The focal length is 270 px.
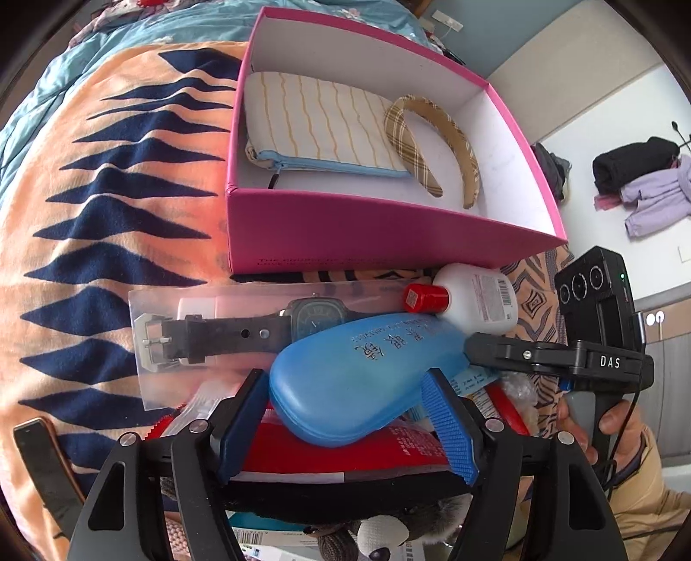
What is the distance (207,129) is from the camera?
184mm

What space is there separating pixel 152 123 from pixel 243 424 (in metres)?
0.267

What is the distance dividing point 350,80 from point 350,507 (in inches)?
14.79

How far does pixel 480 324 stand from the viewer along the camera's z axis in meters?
0.210

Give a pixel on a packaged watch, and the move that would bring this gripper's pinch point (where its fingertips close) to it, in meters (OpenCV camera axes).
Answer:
(242, 337), offset (-0.058, -0.017, 0.008)

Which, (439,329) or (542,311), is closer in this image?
(439,329)

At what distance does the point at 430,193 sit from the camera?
0.796 ft

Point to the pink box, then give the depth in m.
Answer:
(389, 225), 0.131 m

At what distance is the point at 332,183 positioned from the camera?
0.708ft

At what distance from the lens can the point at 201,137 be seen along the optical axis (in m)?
0.181

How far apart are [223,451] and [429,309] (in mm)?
167

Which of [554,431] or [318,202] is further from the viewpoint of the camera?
[554,431]

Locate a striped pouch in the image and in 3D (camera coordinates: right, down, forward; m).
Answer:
[315, 125], at (-0.028, -0.161, 0.200)

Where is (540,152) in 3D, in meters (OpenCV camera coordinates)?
(1.113, -0.879, 1.044)

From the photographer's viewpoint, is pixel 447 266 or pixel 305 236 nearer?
pixel 305 236

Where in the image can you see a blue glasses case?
(359, 380)

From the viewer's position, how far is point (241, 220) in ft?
0.336

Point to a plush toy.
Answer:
(380, 535)

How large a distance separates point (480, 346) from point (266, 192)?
139mm

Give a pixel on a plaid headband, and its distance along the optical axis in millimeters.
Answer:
[436,143], 295 millimeters

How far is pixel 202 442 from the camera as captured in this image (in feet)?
0.212

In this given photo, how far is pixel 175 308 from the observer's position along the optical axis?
0.400 ft

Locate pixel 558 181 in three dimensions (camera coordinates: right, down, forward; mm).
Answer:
(1163, -678, 1004)
